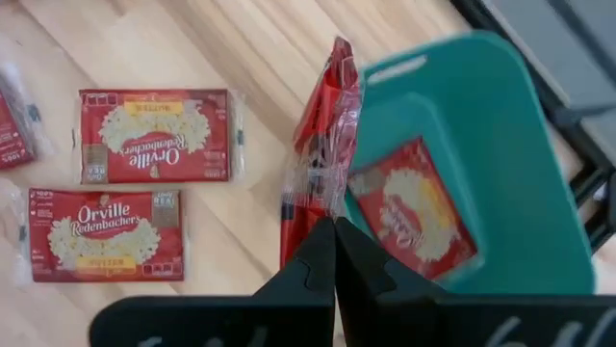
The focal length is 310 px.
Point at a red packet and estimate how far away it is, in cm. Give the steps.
Location: (411, 216)
Edge pixels: (383, 159), (441, 273)
Span in pixels = √((441 - 383)² + (273 - 159)²) = 128 px
Actual span ≈ 15.3 cm
Distance from the camera = focal length · actual span / span in pixels = 310 · 15.3 / 128 = 37.1 cm
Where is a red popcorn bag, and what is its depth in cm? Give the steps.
Location: (159, 136)
Edge pixels: (159, 90), (159, 181)
Span in pixels = 181 - 90 = 91 px
Actual span ≈ 10.0 cm
Distance from the camera = focal length · actual span / span in pixels = 310 · 10.0 / 91 = 34.1 cm
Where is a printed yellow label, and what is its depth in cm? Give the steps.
Location: (138, 107)
Edge pixels: (125, 108), (183, 108)
Span in pixels = 183 - 125 = 58 px
Actual span ≈ 6.2 cm
Distance from the camera = focal length · actual span / span in pixels = 310 · 6.2 / 58 = 33.1 cm
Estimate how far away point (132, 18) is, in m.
0.354
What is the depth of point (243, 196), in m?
0.360
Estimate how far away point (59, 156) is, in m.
0.343
